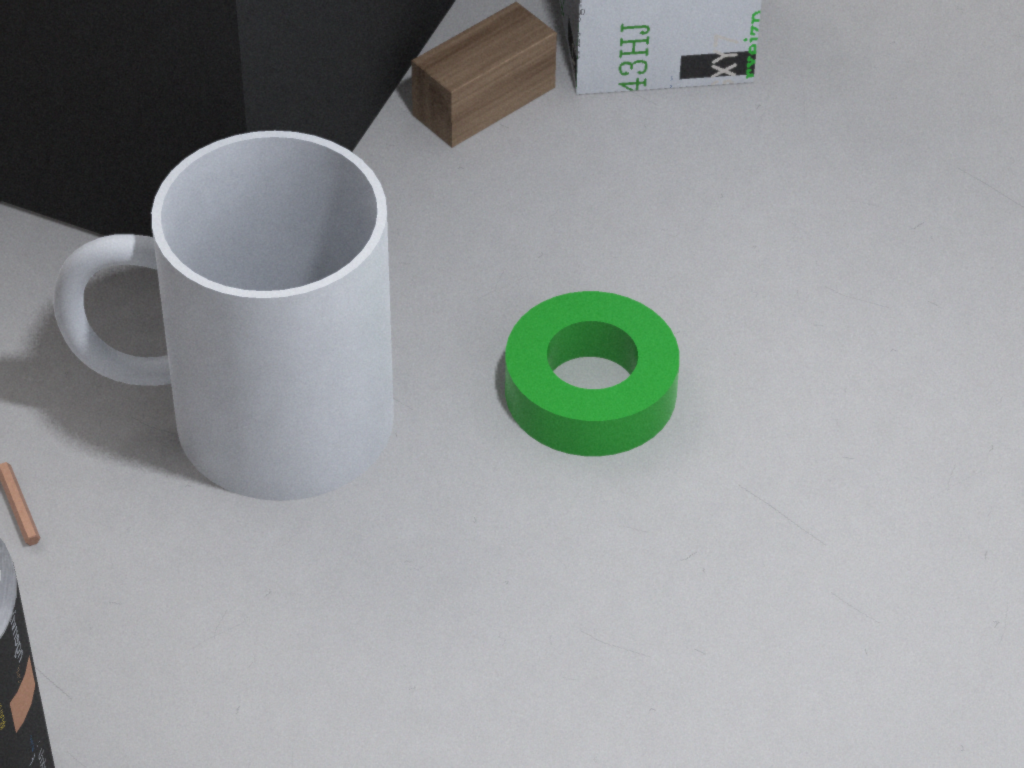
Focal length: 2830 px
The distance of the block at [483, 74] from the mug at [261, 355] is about 20.1 cm.
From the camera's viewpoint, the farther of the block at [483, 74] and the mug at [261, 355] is the block.
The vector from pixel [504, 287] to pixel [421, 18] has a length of 13.1 cm.
